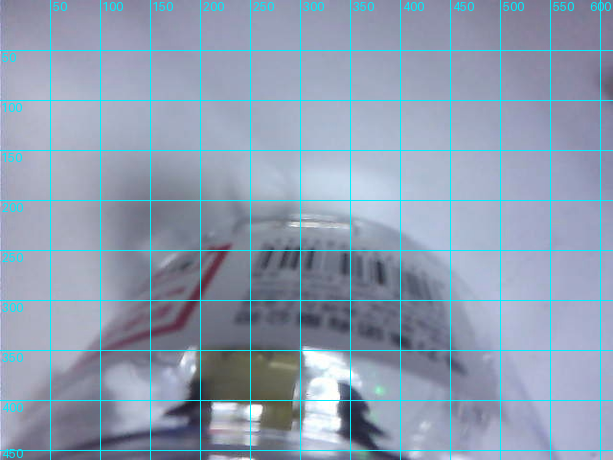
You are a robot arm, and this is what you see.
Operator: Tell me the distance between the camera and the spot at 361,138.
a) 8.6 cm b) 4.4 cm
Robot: a)
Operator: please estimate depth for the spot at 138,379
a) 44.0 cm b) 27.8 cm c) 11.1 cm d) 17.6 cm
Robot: c)
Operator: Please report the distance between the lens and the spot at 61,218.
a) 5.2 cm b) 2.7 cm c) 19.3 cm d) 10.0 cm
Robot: d)
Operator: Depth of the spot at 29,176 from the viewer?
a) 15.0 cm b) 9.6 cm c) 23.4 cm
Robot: b)
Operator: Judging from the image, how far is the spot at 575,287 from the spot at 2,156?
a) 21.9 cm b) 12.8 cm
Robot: b)
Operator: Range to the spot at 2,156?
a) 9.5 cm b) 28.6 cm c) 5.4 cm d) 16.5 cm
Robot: a)
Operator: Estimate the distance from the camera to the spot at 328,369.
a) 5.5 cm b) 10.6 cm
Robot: b)
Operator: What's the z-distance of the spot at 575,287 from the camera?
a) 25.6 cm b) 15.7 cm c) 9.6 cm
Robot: c)
